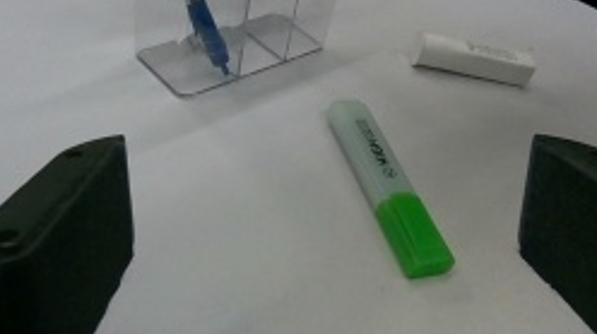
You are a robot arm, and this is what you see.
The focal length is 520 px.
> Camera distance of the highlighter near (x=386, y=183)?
11 in
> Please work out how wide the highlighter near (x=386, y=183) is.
1 in
